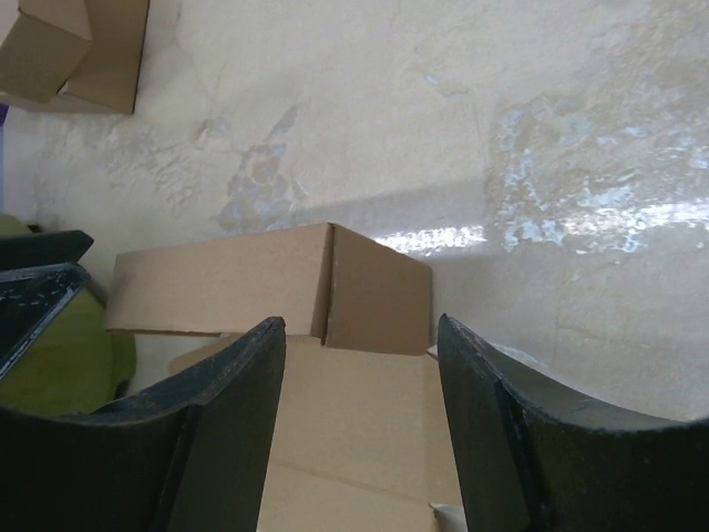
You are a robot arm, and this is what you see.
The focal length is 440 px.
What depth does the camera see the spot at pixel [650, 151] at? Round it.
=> About 20 centimetres
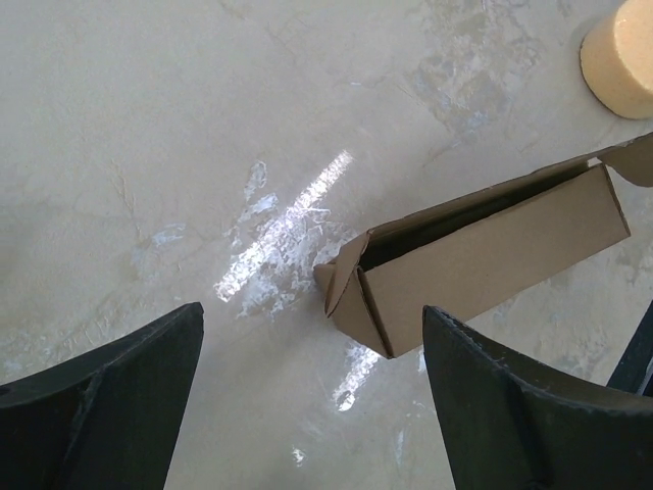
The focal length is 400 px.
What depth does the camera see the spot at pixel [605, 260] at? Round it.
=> About 35 centimetres
